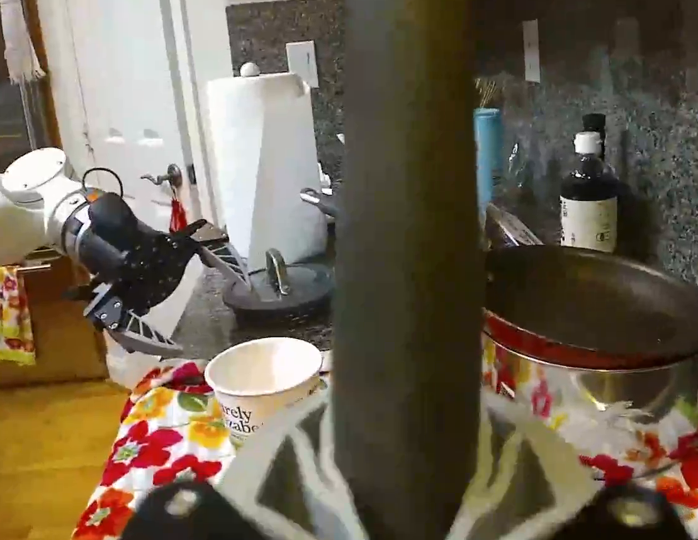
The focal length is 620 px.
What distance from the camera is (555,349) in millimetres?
408

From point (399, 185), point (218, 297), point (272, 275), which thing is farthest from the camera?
point (218, 297)

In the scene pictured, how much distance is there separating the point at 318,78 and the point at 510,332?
1.20 meters

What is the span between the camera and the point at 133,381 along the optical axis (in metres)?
2.42

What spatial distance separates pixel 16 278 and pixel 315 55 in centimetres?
153.7

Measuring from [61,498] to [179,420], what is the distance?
1.58 m

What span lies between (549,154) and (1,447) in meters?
2.10

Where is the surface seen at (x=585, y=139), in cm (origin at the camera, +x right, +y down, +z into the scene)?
(28.4, -15.5, 70.7)

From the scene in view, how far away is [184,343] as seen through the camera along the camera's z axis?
0.75 metres

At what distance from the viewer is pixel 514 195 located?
1.06m

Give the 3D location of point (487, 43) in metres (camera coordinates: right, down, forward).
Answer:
(0.311, -0.517, 1.338)

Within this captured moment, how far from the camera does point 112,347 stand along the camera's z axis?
2.45 metres

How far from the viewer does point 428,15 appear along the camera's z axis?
8.6cm

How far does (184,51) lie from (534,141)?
98.2cm

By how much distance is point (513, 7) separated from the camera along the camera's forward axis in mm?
1136

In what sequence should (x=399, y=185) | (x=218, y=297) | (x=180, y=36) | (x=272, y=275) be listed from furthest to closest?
(x=180, y=36) → (x=218, y=297) → (x=272, y=275) → (x=399, y=185)

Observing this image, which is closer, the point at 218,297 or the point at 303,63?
the point at 218,297

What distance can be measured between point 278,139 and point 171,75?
92.7cm

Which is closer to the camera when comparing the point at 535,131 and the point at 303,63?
the point at 535,131

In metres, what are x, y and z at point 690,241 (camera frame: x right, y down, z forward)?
(0.388, -0.028, 0.655)

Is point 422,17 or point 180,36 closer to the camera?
point 422,17

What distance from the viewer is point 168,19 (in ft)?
5.20

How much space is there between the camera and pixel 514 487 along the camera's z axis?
8.5 cm
